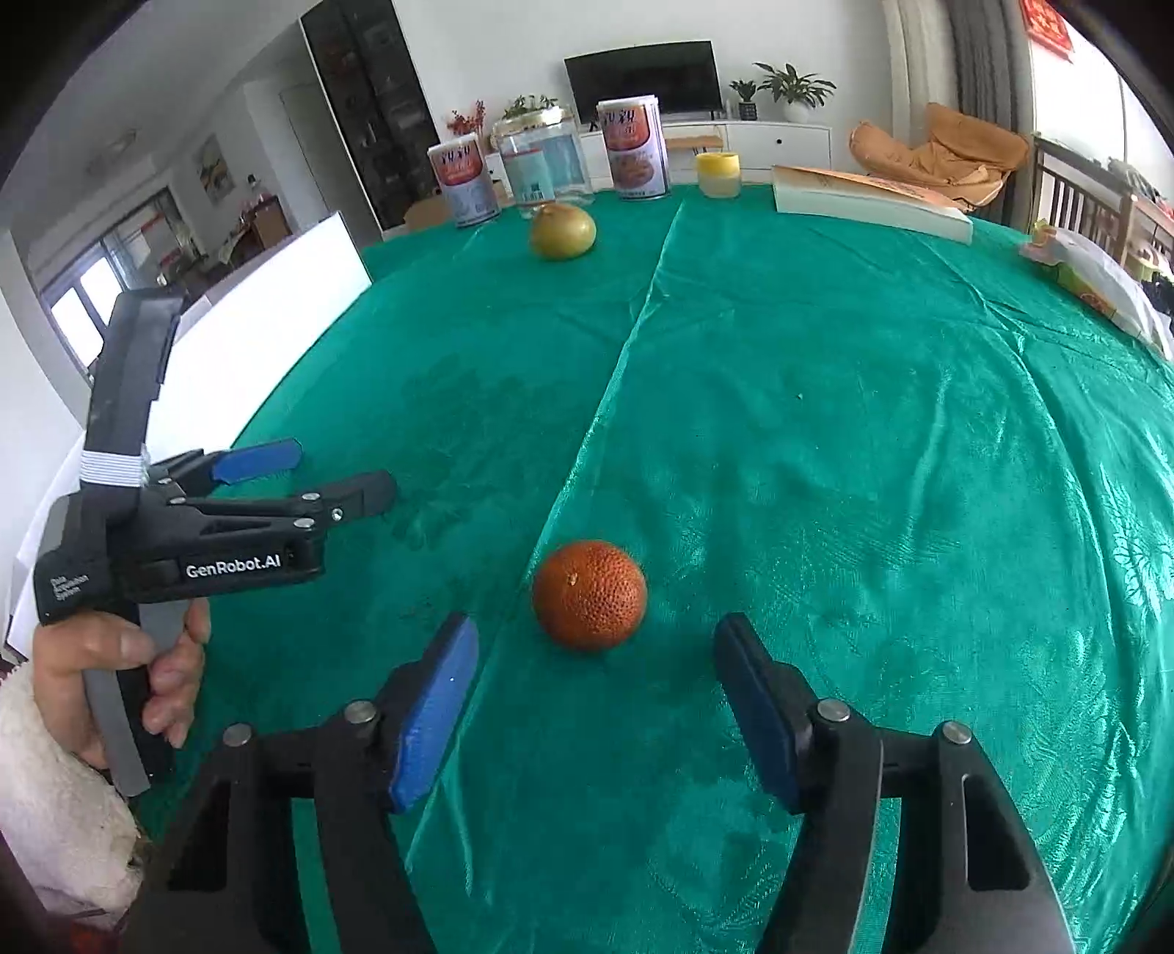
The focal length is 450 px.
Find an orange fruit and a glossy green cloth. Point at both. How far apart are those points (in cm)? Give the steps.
Orange fruit: pixel (589, 596), depth ≈ 11.4 cm
Glossy green cloth: pixel (844, 441), depth ≈ 15.8 cm
Difference across the image ≈ 11.1 cm
Depth difference = 15.8 − 11.4 = 4.4 cm
Straight-line distance = √(difference across the image² + depth difference²) = √(11.1² + 4.4²) = 11.9 cm
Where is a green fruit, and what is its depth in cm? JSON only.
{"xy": [563, 232], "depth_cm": 29.3}
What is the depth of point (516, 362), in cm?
23.5
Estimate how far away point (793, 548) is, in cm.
13.6
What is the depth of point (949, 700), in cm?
9.3
